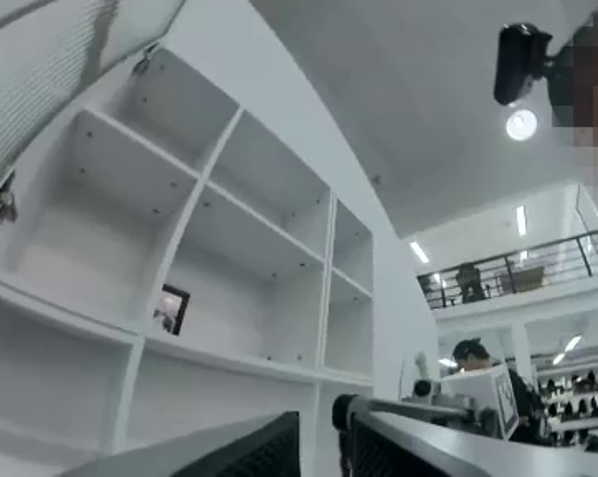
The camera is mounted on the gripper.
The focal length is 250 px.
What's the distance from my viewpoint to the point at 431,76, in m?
3.44
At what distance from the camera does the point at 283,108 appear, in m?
1.40
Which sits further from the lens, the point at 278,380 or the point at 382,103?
point at 382,103
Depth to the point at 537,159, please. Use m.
3.51
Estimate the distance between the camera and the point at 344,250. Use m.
1.12
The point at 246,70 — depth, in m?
1.26
